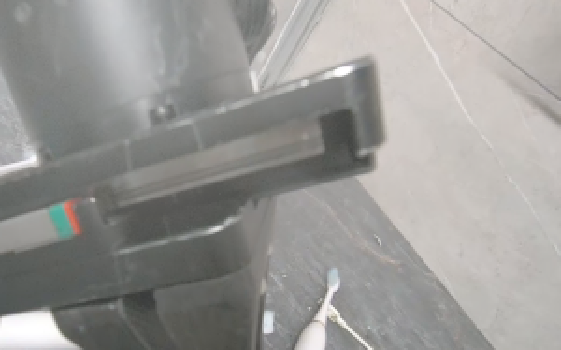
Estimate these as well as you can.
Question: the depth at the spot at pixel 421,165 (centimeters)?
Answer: about 59.1 centimeters

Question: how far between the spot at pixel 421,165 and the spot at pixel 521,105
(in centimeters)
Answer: about 12.7 centimeters

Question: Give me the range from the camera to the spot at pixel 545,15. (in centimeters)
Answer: about 51.0 centimeters

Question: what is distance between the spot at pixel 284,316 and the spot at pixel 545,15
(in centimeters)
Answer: about 44.1 centimeters

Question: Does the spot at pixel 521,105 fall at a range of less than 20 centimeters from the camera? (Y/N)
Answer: N

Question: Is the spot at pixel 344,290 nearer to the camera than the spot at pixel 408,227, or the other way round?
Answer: the spot at pixel 344,290

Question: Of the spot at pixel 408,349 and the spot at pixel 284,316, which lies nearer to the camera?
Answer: the spot at pixel 284,316

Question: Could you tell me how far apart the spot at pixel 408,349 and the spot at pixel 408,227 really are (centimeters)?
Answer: about 22.1 centimeters

